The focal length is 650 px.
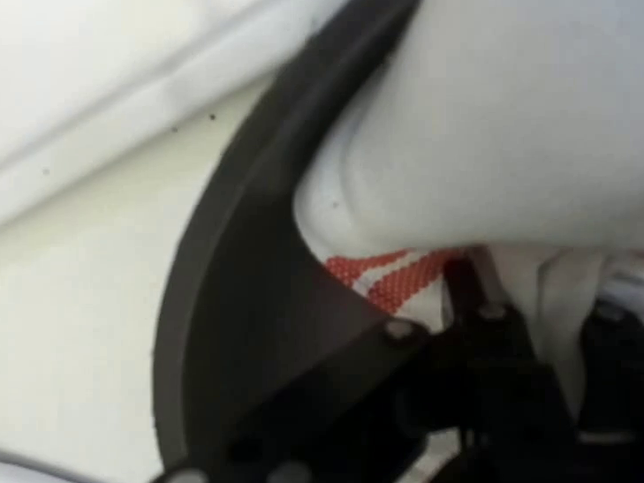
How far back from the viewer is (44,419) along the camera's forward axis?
0.262m

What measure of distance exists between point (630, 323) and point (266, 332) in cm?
10.3

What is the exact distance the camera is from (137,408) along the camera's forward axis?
0.251 metres

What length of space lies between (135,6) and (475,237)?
3.75 inches

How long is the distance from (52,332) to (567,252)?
0.572 feet

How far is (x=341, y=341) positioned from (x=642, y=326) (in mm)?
101

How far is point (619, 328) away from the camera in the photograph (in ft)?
0.399

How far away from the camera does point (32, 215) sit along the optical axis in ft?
0.658

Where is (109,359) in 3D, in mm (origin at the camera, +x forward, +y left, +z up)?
(236, 73, -41)

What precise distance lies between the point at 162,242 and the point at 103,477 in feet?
0.430

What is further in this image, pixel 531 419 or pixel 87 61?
pixel 87 61

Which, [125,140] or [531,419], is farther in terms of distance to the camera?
[125,140]

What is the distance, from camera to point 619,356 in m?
0.113

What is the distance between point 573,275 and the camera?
0.131 metres

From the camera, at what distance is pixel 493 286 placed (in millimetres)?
143

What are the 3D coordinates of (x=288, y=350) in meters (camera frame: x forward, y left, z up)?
(0.202, 0.010, -0.033)

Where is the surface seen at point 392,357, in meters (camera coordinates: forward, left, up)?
(0.112, -0.012, -0.020)

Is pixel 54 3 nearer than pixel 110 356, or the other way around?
pixel 54 3

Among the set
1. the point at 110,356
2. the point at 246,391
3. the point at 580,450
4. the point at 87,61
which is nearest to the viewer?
the point at 580,450

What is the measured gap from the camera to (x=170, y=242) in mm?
201

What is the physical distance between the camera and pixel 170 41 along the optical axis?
0.515 ft

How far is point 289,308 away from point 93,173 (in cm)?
6.5

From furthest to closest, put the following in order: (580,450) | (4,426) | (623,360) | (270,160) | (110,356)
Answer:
(4,426) → (110,356) → (270,160) → (623,360) → (580,450)
